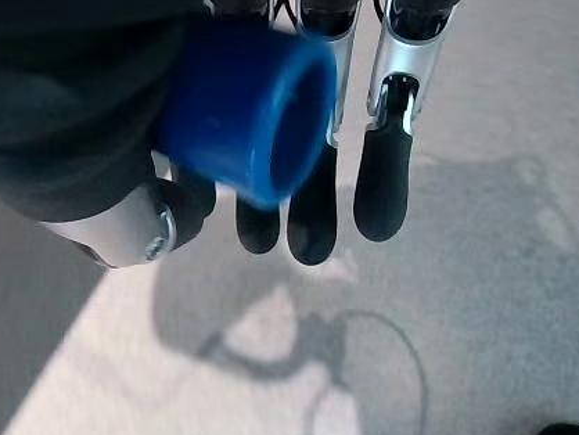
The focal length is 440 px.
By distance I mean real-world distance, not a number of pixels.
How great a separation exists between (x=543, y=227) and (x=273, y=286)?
261 mm

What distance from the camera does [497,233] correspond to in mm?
428

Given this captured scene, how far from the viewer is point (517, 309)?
0.40 m

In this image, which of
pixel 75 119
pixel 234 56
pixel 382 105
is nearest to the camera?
pixel 75 119

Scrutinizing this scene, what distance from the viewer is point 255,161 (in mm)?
81

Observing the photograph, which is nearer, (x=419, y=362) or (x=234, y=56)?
(x=234, y=56)

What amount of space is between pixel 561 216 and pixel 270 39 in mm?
432

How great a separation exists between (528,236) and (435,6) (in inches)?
14.53

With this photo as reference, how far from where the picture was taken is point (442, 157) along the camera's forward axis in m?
0.46

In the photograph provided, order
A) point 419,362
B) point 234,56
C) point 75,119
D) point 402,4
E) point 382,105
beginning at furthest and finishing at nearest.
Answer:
point 419,362 → point 382,105 → point 402,4 → point 234,56 → point 75,119

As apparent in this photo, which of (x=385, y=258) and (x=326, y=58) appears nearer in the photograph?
(x=326, y=58)

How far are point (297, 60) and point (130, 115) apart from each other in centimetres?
3.4

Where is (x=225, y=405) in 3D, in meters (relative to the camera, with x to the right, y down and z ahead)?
(-0.059, 0.171, 0.397)

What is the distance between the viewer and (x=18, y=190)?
0.208 ft

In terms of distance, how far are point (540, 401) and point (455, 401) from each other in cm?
6.8

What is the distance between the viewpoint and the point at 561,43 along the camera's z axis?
0.49m

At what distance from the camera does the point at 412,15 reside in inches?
4.81

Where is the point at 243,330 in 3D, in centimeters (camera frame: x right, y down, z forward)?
(-4.5, 10.9, 42.1)

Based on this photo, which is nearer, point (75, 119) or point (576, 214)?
point (75, 119)

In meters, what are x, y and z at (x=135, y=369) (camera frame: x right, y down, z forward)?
(-0.150, 0.147, 0.416)

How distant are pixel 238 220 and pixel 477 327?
33.3cm

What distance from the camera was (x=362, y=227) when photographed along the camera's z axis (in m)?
0.14

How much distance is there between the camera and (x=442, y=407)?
0.38 meters
